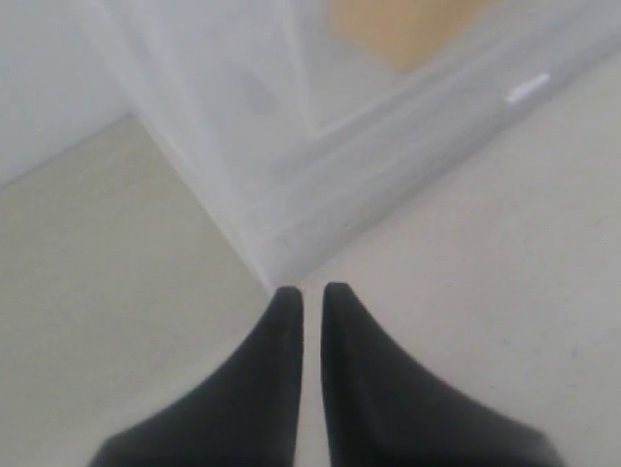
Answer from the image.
(1) What's the camera's distance to the spot at pixel x=340, y=330? Use a full sentence.
Solution: The estimated depth of the spot at pixel x=340, y=330 from the camera is 9.2cm.
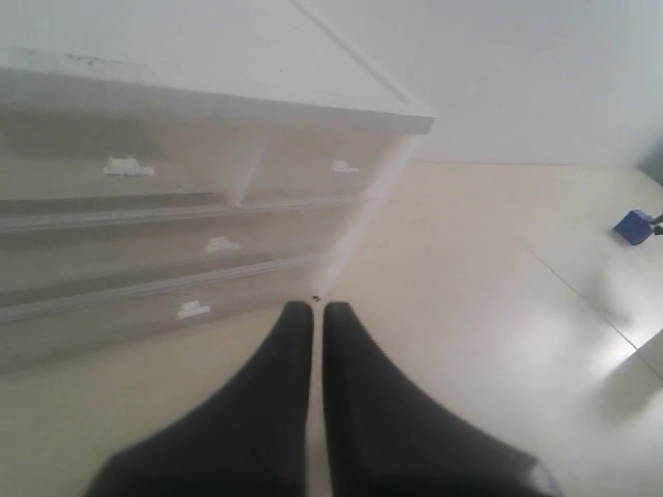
(2) What's the camera's distance to the spot at pixel x=559, y=99? Use a full sentence.
Solution: The estimated depth of the spot at pixel x=559, y=99 from the camera is 95.6cm.
